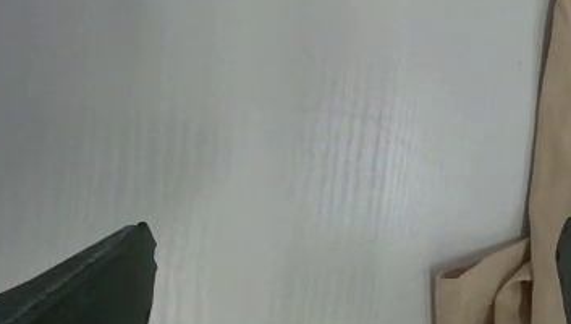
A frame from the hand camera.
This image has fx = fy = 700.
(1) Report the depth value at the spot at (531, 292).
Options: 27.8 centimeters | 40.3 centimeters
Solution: 27.8 centimeters
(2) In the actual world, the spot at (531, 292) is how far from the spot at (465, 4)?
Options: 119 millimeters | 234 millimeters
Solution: 119 millimeters
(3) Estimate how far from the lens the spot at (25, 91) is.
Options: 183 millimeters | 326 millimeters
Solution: 183 millimeters
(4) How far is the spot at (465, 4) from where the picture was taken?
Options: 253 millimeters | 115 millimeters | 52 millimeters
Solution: 253 millimeters
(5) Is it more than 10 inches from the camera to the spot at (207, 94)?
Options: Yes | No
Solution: No
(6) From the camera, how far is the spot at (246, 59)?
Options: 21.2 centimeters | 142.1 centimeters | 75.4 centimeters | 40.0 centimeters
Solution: 21.2 centimeters
